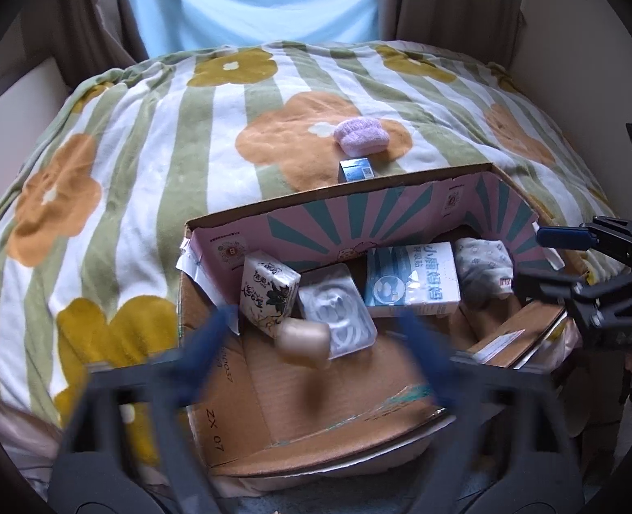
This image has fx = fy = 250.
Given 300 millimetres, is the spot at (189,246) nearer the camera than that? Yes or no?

yes

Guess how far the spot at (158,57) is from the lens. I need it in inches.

20.5 inches

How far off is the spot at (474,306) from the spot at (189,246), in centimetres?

28.5 centimetres

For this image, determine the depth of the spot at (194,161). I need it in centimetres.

34.9 centimetres

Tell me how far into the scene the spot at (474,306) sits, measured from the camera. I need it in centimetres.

23.4 centimetres

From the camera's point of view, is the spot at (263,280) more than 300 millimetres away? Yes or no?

no

